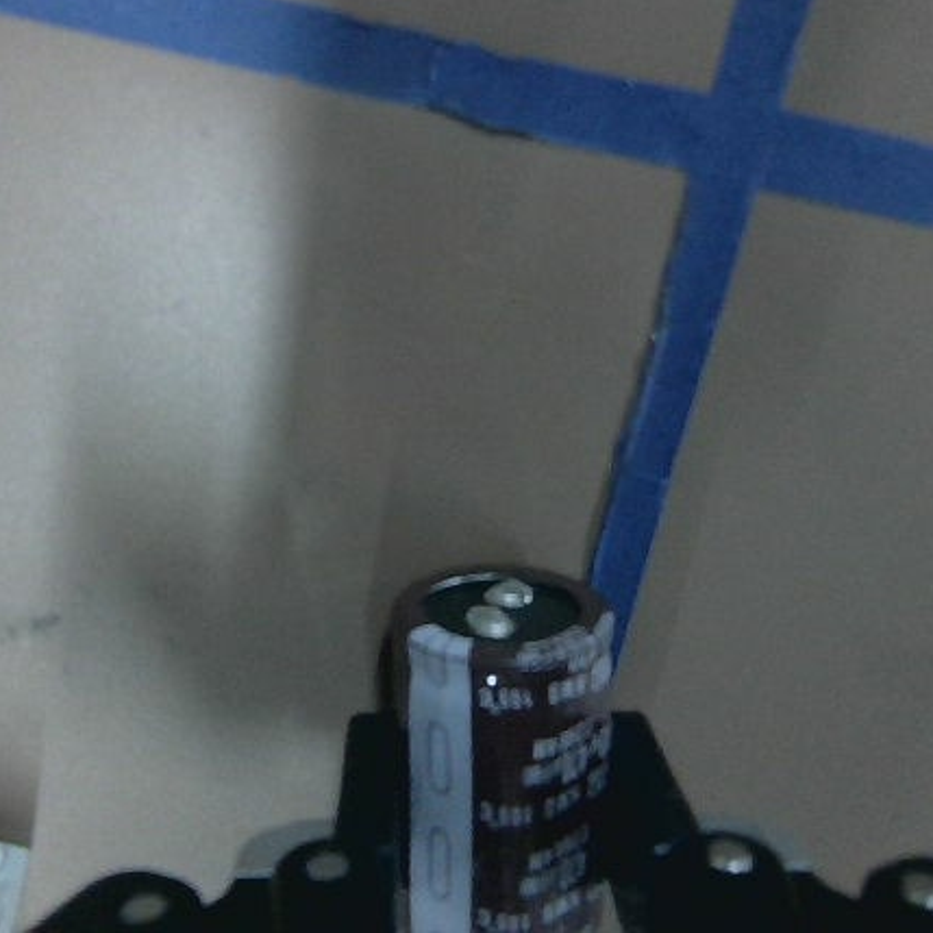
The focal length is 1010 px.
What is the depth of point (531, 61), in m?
0.137
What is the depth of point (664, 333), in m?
0.146
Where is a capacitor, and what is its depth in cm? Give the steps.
Position in the image: (501, 651)
Edges: (407, 751), (607, 751)
Apparent size = 607 - 407 = 200 px
Actual size ~ 2.7 cm
Distance = focal length * actual size / apparent size = 1010 * 2.7 / 200 = 13.6 cm
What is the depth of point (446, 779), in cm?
13.3
